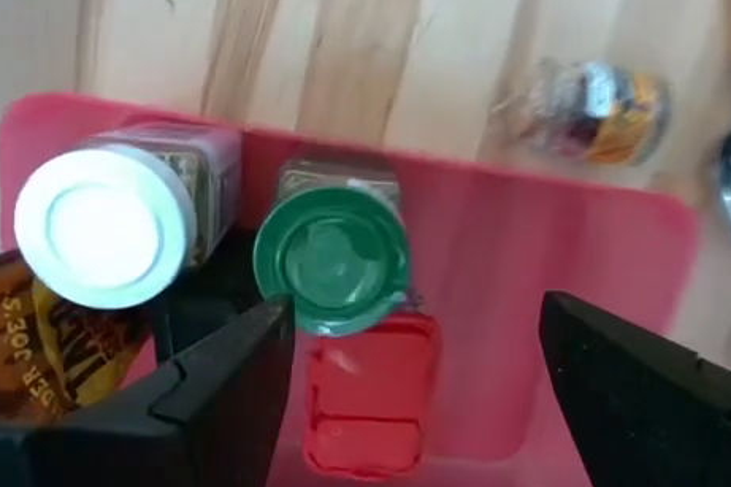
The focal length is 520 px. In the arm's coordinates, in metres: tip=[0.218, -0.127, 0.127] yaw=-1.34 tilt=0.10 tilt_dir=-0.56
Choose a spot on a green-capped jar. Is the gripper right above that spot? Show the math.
Green-capped jar: at (330, 257)
Where the gripper would land: (400, 257)
Offset right in the picture: about -0.020 m
Offset up in the picture: about -0.001 m
Picture right, in the arm's axes = (cos(yaw), sin(yaw)) = (cos(-1.34), sin(-1.34)) = (0.229, -0.973)
Picture up, in the arm's axes = (-sin(yaw), cos(yaw)) = (0.973, 0.229)
Move = offset right * picture right + offset up * picture up = -0.020 * (0.229, -0.973) + (-0.001) * (0.973, 0.229) = (-0.006, 0.019) m
Goal = tip + move = (0.218, -0.127) + (-0.006, 0.019) = (0.212, -0.108) m
Distance to move = sqrt((-0.006)^2 + 0.019^2) = 0.01992 m
Lined up (within 0.02 m)? 0.01992 < 0.02, so yes
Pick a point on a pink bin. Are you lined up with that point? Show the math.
Pink bin: at (606, 276)
Where the gripper would land: (400, 257)
Offset right in the picture: about 0.121 m
Offset up in the picture: about -0.053 m
Picture right, in the arm's axes = (cos(yaw), sin(yaw)) = (cos(-1.34), sin(-1.34)) = (0.229, -0.973)
Picture up, in the arm's axes = (-sin(yaw), cos(yaw)) = (0.973, 0.229)
Move = offset right * picture right + offset up * picture up = 0.121 * (0.229, -0.973) + (-0.053) * (0.973, 0.229) = (-0.024, -0.130) m
Goal = tip + move = (0.218, -0.127) + (-0.024, -0.130) = (0.194, -0.257) m
Distance to move = sqrt((-0.024)^2 + (-0.130)^2) = 0.132 m
Lined up (within 0.02 m)? 0.132 >= 0.02, so no
